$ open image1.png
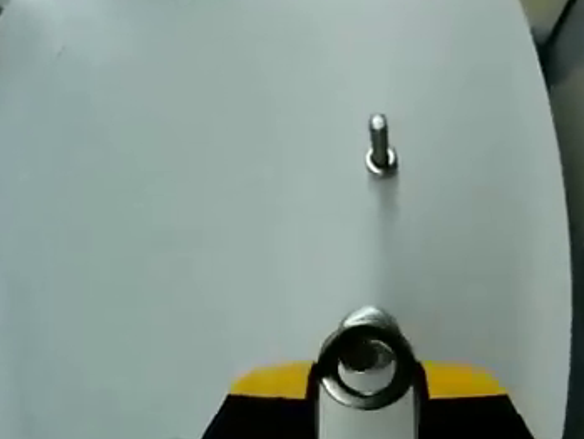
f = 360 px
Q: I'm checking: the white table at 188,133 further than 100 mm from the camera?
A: yep
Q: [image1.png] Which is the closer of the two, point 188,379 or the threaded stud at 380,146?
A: the threaded stud at 380,146
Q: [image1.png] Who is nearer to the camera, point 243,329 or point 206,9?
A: point 243,329
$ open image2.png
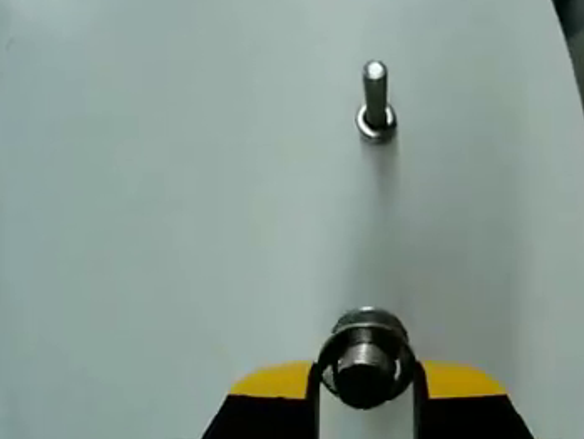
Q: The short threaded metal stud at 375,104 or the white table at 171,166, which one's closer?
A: the short threaded metal stud
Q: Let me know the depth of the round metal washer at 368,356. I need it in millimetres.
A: 109 mm
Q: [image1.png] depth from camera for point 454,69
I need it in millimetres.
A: 226 mm
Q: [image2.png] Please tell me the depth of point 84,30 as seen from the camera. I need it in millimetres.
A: 260 mm
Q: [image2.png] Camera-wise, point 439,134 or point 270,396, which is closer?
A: point 270,396
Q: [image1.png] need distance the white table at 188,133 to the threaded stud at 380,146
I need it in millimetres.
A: 165 mm
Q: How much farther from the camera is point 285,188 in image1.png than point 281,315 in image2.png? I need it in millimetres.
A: 58 mm
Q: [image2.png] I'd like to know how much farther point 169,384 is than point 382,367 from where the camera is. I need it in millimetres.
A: 92 mm
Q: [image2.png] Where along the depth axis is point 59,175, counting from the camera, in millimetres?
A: 239 mm
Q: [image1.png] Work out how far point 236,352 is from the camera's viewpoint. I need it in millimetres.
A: 224 mm
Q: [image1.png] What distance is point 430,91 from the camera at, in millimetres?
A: 228 mm
